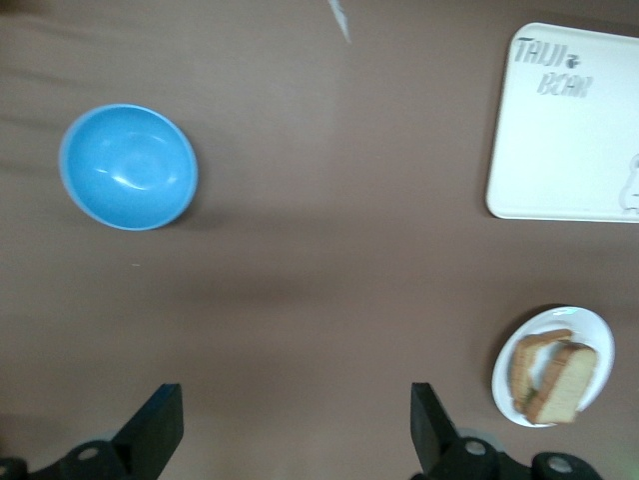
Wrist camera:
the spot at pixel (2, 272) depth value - 0.460 m.
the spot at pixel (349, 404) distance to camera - 0.606 m.
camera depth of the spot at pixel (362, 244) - 0.544 m.
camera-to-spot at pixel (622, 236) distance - 0.637 m.
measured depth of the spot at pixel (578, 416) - 0.719 m.
